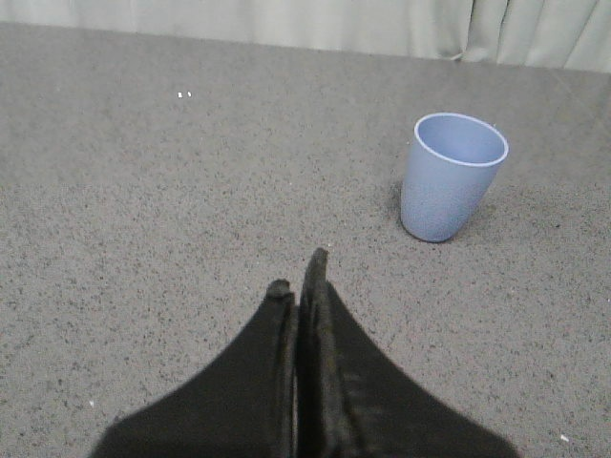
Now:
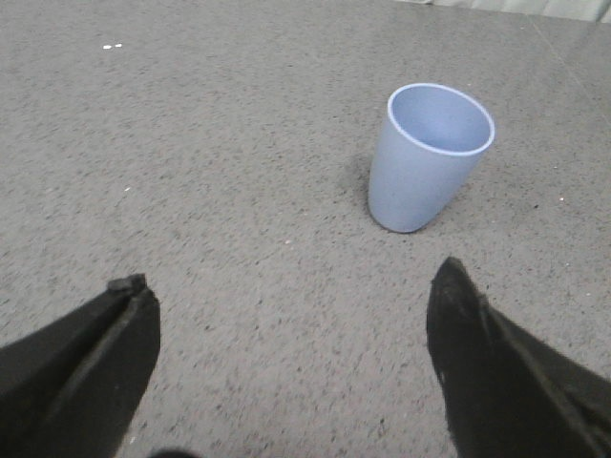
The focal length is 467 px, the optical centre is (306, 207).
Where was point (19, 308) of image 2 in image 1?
[109, 285]
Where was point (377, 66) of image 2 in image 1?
[410, 110]
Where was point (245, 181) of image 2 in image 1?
[293, 197]
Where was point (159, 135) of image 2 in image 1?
[222, 161]
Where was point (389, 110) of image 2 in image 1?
[416, 132]
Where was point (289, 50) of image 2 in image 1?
[332, 97]
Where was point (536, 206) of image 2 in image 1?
[557, 225]
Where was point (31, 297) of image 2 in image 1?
[118, 277]
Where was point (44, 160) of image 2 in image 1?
[130, 178]
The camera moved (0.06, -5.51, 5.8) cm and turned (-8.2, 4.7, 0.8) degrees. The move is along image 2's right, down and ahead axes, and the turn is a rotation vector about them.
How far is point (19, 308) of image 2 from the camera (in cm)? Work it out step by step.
In image 1: (109, 285)
Lens distortion: small
Without the rotation = (109, 285) rotated by (8.2, -4.7, -0.8) degrees = (66, 222)
Parallax in y = 222 - 308 = -86 px
Pixels from centre = 222 - 207 = 15 px
Depth = (focal length * move down - pixels from centre * move ahead) / parallax = (467 * (-5.51) - 15 * 5.8) / (-86) = (-2573.17 - 87) / (-86) = -2660.17 / (-86) = 30.9 cm
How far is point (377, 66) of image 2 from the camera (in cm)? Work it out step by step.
In image 1: (410, 110)
Lens distortion: small
Without the rotation = (410, 110) rotated by (8.2, -4.7, -0.8) degrees = (372, 38)
Parallax in y = 38 - 66 = -28 px
Pixels from centre = 38 - 207 = -169 px
Depth = (focal length * move down - pixels from centre * move ahead) / parallax = (467 * (-5.51) - (-169) * 5.8) / (-28) = (-2573.17 - (-980.2)) / (-28) = -1592.97 / (-28) = 56.9 cm
